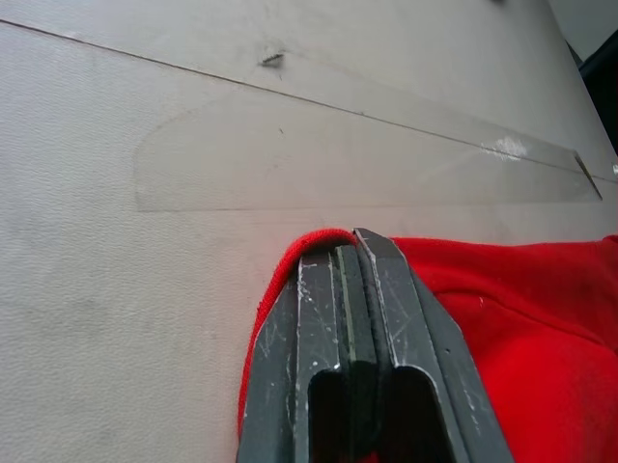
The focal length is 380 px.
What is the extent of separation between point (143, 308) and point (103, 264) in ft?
0.043

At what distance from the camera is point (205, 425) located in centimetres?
8.0

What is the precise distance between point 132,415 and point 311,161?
93mm

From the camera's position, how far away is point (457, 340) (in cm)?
6.4

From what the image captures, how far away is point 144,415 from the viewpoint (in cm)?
7.6

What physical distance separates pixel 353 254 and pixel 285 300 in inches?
0.69

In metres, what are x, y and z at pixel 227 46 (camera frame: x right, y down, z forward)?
(-0.029, -0.065, 0.135)

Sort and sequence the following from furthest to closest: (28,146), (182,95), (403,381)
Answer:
(182,95)
(28,146)
(403,381)

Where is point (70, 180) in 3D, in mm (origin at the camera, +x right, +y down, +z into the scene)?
(-55, -11, 88)

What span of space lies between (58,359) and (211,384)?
3.1cm

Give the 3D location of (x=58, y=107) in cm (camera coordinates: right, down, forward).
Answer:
(-6.2, -3.0, 9.3)

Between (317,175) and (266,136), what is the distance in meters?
0.022

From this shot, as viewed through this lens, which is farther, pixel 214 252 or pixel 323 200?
pixel 323 200

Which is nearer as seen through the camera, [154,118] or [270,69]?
[154,118]

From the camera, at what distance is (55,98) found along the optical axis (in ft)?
0.307

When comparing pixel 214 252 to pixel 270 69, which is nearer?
pixel 214 252

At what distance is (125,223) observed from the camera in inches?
3.57

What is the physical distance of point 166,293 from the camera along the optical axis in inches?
3.49

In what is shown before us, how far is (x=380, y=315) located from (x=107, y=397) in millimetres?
57

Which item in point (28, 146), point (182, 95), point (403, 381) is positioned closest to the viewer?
point (403, 381)

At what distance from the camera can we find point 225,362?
8.9cm

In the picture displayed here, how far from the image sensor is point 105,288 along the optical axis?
8.3 cm

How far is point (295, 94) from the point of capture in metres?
0.145
